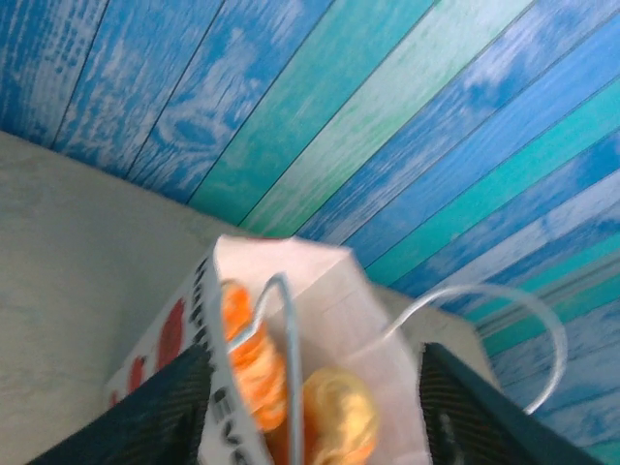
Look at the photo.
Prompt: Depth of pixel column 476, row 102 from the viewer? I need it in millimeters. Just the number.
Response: 531

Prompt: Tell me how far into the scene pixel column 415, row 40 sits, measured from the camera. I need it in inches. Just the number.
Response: 18.0

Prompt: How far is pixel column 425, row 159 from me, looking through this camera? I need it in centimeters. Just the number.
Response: 59.6

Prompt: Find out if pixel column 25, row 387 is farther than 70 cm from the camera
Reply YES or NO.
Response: NO.

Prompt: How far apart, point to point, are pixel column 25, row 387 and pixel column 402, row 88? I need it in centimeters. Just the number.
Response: 52.7

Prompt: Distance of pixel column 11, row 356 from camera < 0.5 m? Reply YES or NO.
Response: YES.

